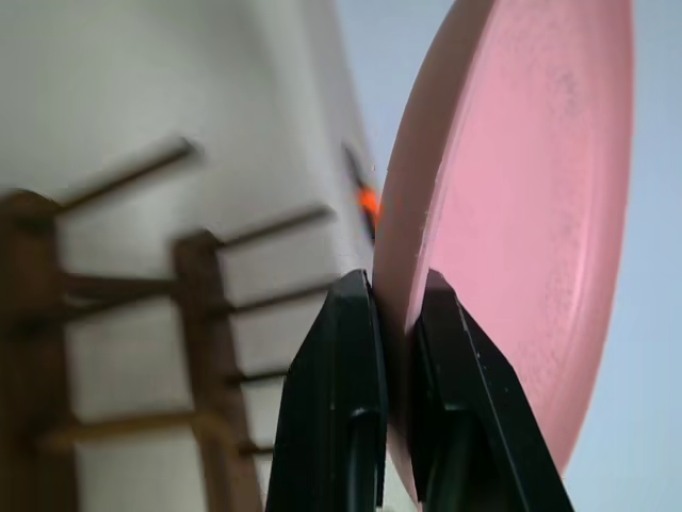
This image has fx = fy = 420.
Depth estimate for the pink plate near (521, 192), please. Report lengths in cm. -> I'd say 16.0 centimetres.
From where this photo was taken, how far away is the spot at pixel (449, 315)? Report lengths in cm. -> I'd estimate 7.2 centimetres.
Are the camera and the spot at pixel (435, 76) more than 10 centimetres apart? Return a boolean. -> False
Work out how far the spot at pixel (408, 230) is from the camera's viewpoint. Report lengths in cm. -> It's 7.1 centimetres away.
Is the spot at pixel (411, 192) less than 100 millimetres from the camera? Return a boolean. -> True
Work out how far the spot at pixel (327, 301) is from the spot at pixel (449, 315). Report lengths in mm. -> Close to 21 millimetres.
